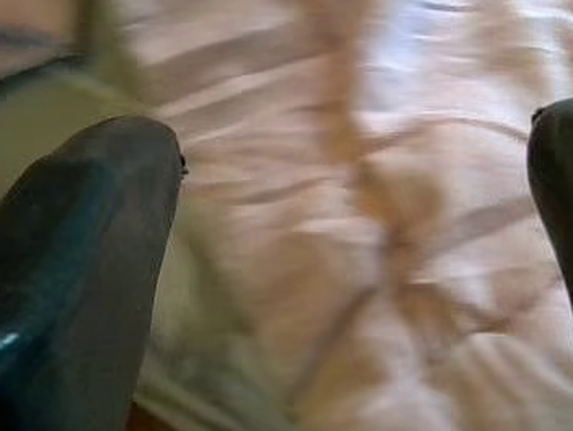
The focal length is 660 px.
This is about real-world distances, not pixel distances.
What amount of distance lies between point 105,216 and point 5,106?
194 mm

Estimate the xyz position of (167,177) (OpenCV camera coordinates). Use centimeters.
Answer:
(-1.7, -0.5, 9.4)

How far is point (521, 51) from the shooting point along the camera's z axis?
0.18m

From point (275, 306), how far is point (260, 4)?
8.6 cm

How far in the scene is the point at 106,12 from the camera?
21.1cm

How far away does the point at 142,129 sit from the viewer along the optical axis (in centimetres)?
9.0

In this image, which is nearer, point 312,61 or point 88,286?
point 88,286

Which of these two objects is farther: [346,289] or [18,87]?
[18,87]

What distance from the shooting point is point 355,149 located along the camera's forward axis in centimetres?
17.7

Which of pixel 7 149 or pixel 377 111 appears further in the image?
pixel 7 149

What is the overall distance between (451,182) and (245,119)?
0.199ft

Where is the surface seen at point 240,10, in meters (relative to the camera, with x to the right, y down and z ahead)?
(-0.013, -0.059, 0.188)

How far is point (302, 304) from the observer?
17.9cm

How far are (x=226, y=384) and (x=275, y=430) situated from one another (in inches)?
0.89

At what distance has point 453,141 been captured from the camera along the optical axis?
6.81 inches

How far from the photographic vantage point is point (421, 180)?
17.1cm

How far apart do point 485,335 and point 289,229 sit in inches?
2.32

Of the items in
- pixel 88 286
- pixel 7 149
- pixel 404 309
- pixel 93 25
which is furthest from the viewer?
pixel 7 149

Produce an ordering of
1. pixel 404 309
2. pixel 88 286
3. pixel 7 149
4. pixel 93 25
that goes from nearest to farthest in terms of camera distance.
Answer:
pixel 88 286
pixel 404 309
pixel 93 25
pixel 7 149

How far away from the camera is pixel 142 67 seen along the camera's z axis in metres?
0.20

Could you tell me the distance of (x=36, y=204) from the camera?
6.8 centimetres

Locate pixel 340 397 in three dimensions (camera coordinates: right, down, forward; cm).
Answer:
(1.4, 4.8, 17.1)
